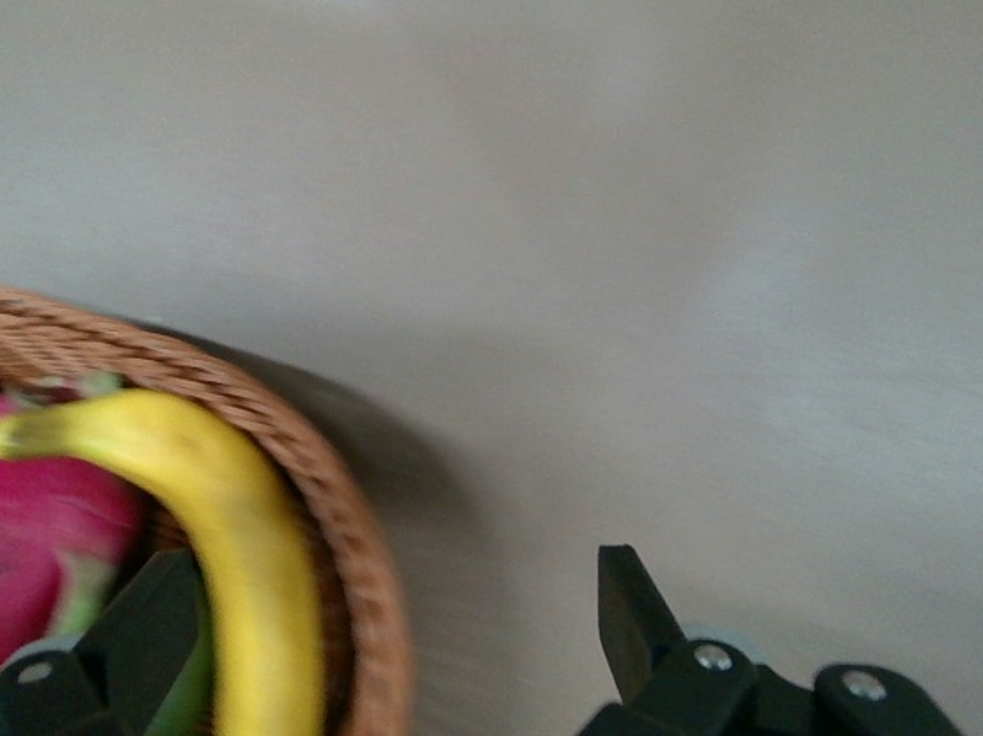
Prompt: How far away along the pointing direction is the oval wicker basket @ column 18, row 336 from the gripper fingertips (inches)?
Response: about 5.8 in

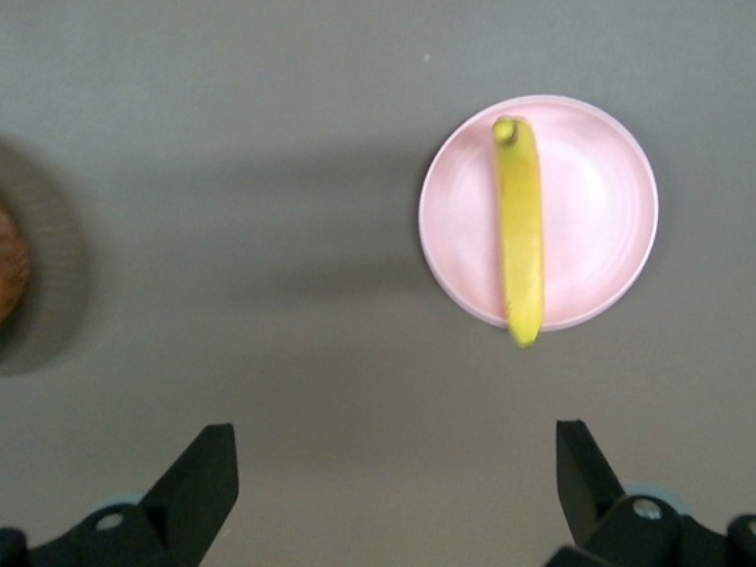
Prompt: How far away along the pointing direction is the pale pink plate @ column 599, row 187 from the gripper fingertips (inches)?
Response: about 11.8 in

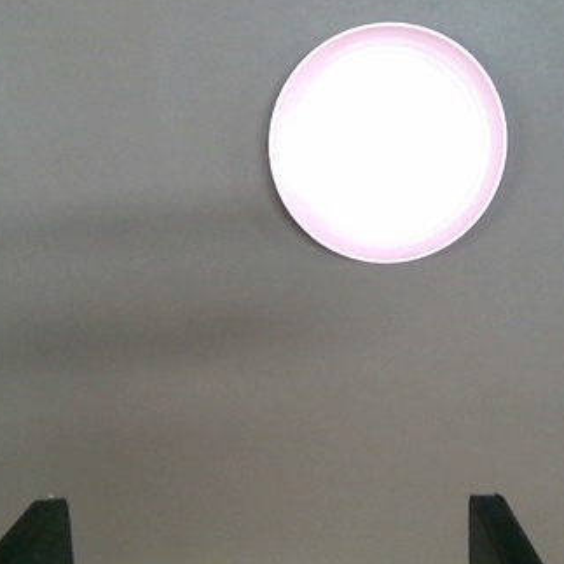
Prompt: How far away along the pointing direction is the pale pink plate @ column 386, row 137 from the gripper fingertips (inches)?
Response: about 16.5 in

